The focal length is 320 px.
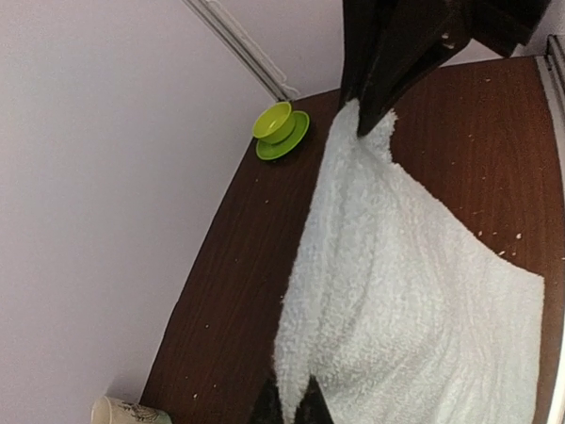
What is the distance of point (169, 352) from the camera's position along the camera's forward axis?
0.60 m

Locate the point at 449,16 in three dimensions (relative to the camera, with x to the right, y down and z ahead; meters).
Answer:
(0.057, -0.068, 0.085)

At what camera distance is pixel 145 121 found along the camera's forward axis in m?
0.62

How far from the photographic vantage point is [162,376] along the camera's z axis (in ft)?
1.88

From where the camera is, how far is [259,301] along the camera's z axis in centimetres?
52.8

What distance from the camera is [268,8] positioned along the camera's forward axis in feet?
2.16

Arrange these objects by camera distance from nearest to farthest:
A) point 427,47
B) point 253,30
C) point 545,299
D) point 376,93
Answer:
point 427,47
point 376,93
point 545,299
point 253,30

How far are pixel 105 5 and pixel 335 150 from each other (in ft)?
2.36

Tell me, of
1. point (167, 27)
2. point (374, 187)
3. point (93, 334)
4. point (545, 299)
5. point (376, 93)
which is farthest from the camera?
point (167, 27)

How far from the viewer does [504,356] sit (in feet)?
0.78

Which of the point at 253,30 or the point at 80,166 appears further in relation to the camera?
the point at 253,30

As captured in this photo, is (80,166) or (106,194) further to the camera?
(106,194)

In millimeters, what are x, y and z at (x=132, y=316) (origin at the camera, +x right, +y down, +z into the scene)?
(-319, 217, 594)

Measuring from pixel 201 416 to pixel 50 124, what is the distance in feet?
1.97

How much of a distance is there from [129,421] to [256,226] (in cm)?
44.8

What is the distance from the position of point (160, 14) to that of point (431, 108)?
64.2 cm

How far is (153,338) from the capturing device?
62.4 centimetres

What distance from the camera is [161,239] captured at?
0.65 m

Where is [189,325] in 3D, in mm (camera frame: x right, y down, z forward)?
(-192, 232, 604)

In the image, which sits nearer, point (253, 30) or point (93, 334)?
point (93, 334)

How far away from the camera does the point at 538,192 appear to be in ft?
1.07

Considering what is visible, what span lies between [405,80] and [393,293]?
100 mm

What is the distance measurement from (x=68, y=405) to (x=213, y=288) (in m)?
0.41
